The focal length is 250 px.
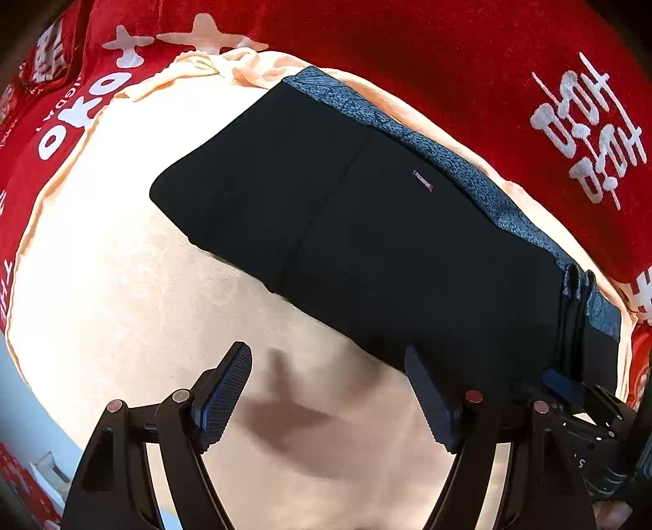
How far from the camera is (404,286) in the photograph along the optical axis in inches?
6.89

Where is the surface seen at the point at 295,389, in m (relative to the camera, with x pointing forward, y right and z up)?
(0.153, -0.020, -0.074)

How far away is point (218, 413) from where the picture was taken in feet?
0.244

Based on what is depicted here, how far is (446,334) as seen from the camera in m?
0.173

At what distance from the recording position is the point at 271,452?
141 mm

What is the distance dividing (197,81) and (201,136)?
112 mm

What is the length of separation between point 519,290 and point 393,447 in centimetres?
18.8

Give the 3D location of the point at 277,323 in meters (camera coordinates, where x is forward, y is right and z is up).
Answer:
(0.162, -0.032, -0.030)

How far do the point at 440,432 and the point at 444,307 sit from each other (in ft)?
0.419

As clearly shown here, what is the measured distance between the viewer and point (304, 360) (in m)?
0.158

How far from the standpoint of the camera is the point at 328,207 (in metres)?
0.175

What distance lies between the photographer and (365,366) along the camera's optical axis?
163 mm

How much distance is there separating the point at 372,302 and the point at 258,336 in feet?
0.264

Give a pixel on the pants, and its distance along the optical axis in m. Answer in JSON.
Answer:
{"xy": [367, 245], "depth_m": 0.176}

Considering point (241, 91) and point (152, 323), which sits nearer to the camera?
point (152, 323)

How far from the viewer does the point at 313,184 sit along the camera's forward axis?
0.177 m

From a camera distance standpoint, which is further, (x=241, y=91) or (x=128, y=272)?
(x=241, y=91)
